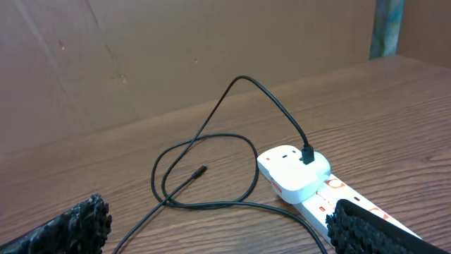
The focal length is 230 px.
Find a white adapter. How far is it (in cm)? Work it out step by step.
Location: (309, 188)
Opposite edges: (314, 227), (348, 186)
Size in pixels = √((348 - 314)² + (227 - 186)²) = 53 px
Real size ≈ 6.4 cm
Distance = focal length · real size / size in pixels = 230 · 6.4 / 53 = 27.8 cm
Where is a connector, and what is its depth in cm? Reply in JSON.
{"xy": [307, 158], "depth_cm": 26.3}
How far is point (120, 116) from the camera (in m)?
0.623
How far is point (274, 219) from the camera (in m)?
0.283
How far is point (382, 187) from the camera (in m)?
0.284
